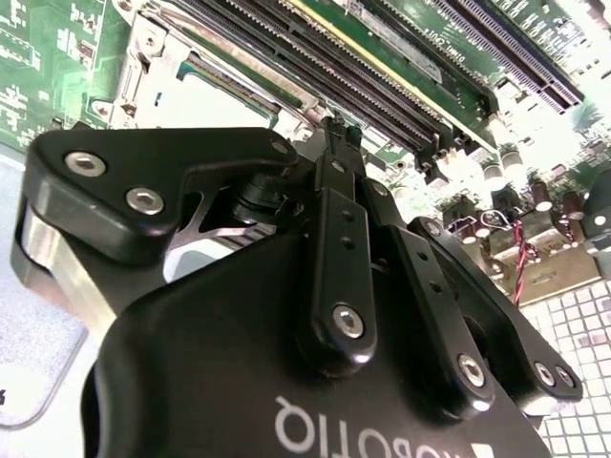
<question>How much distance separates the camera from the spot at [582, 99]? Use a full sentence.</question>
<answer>The spot at [582, 99] is at a depth of 12.7 cm.</answer>
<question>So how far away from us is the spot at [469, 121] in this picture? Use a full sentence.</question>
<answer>The spot at [469, 121] lies at roughly 11.9 cm from the camera.</answer>
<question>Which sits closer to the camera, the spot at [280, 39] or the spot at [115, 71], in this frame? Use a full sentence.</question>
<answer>Comparing how far the spot at [280, 39] and the spot at [115, 71] are from the camera, the nearer is the spot at [280, 39].</answer>
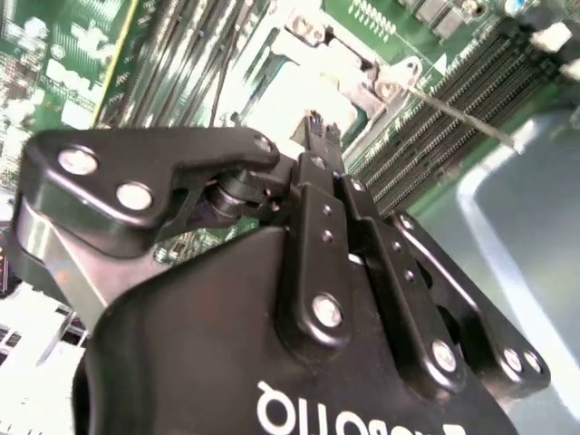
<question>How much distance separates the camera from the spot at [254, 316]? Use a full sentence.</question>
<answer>The spot at [254, 316] is at a depth of 6.9 cm.</answer>
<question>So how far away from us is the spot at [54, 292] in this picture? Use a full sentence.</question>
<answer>The spot at [54, 292] lies at roughly 8.4 cm from the camera.</answer>
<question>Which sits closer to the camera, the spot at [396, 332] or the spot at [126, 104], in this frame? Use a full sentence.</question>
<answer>Comparing how far the spot at [396, 332] and the spot at [126, 104] are from the camera, the nearer is the spot at [396, 332].</answer>
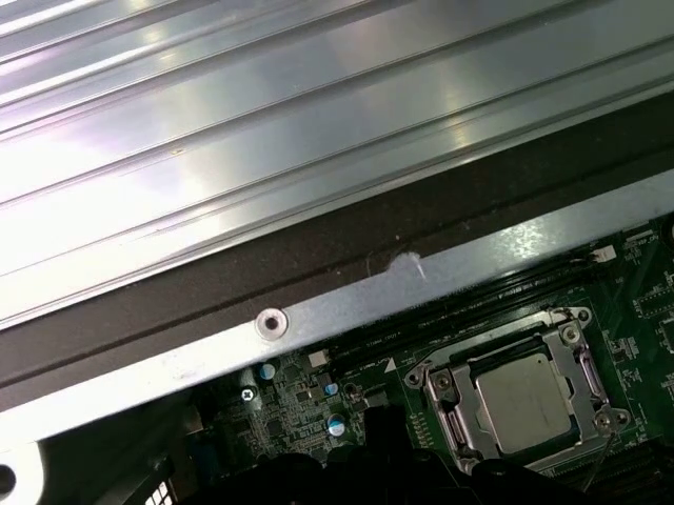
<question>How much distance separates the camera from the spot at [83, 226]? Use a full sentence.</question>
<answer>The spot at [83, 226] is at a depth of 24.0 cm.</answer>
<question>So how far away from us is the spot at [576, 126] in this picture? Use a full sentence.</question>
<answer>The spot at [576, 126] lies at roughly 6.7 cm from the camera.</answer>
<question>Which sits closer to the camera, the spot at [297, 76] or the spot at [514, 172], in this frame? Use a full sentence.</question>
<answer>Comparing how far the spot at [297, 76] and the spot at [514, 172] are from the camera, the nearer is the spot at [514, 172].</answer>
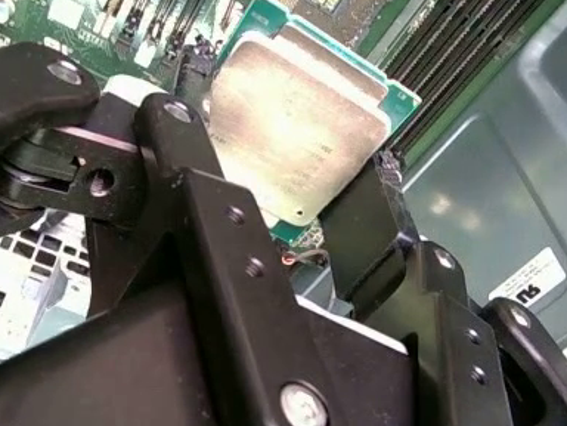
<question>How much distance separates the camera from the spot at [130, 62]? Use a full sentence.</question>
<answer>The spot at [130, 62] is at a depth of 27.3 cm.</answer>
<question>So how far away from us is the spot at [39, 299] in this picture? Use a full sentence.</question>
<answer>The spot at [39, 299] lies at roughly 30.7 cm from the camera.</answer>
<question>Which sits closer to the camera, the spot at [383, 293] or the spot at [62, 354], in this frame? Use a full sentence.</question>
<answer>Comparing how far the spot at [383, 293] and the spot at [62, 354] are from the camera, the nearer is the spot at [62, 354].</answer>
